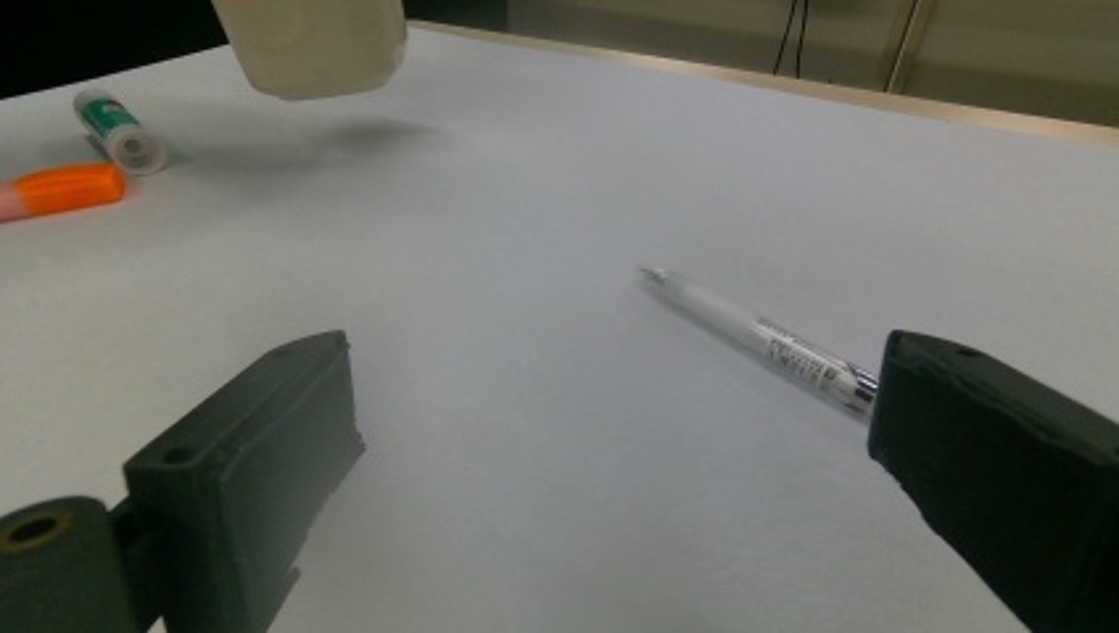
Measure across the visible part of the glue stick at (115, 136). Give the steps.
Real size ~ 2.4 cm
Opposite edges: (103, 149), (133, 117)
Size in pixels = sqrt((133 - 103)**2 + (149 - 117)**2) = 44 px
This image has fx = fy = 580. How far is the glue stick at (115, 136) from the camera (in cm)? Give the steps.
Distance = focal length * real size / size in pixels = 580 * 2.4 / 44 = 31.6 cm
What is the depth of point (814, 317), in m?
0.210
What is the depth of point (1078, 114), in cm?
117.1
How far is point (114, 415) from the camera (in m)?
0.183
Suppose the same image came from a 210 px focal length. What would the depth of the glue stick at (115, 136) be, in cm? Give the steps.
Distance = focal length * real size / size in pixels = 210 * 2.4 / 44 = 11.5 cm
